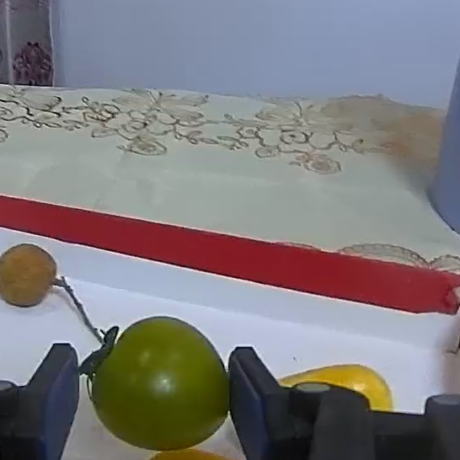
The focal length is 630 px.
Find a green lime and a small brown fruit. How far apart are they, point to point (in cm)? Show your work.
Green lime: pixel (159, 387), depth ≈ 12.7 cm
Small brown fruit: pixel (24, 274), depth ≈ 26.2 cm
Offset in the image plane ≈ 5.7 cm
Depth offset = 26.2 - 12.7 = 13.5 cm
Total distance = √(offset in the image plane² + depth offset²) = √(5.7² + 13.5²) = 14.7 cm
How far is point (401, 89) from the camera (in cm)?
97.9
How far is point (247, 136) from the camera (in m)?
0.46
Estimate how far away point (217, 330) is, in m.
0.25
